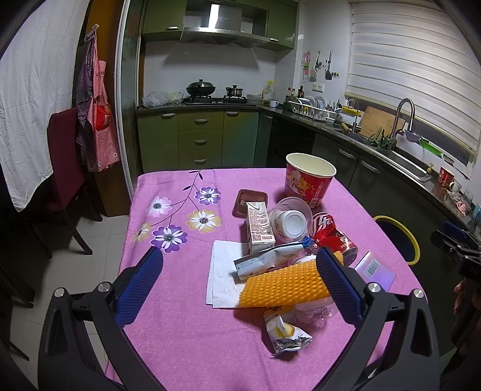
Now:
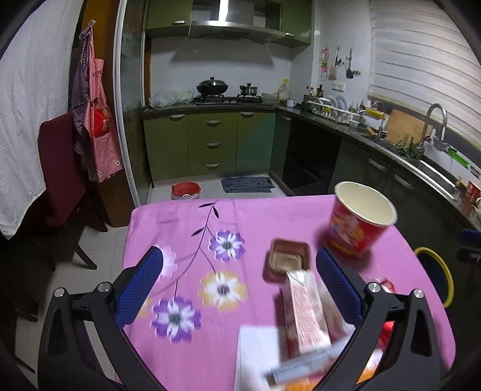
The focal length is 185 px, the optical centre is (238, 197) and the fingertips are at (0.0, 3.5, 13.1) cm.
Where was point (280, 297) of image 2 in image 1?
[244, 225]
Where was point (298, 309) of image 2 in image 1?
[252, 220]
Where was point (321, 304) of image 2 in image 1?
[269, 218]
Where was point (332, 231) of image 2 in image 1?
[286, 187]
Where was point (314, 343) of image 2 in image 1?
[263, 239]
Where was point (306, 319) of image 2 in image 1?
[258, 227]
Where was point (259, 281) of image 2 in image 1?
[229, 216]
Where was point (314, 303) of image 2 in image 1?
[264, 218]
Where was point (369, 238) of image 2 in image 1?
[313, 189]
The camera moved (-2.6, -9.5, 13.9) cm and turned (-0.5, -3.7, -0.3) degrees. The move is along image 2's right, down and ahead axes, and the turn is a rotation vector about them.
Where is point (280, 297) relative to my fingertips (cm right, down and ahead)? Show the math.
Same point in image 1: (244, 225)
Lens distortion: too large to triangulate
Estimated depth ≈ 24.6 cm
Right of the camera ≈ 6.2 cm
Down from the camera ≈ 15.0 cm
Offset = (right, down, depth) − fingertips = (6.2, 15.0, 24.6) − (0.0, 3.5, 13.1) = (6.2, 11.5, 11.5) cm
Is that point where the fingertips would close? no
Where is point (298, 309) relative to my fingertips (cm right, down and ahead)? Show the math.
Same point in image 1: (252, 220)
Lens distortion: too large to triangulate
Estimated depth ≈ 18.4 cm
Right of the camera ≈ 7.1 cm
Down from the camera ≈ 13.3 cm
Offset = (right, down, depth) − fingertips = (7.1, 13.3, 18.4) − (0.0, 3.5, 13.1) = (7.1, 9.8, 5.3) cm
Is that point where the fingertips would close? no
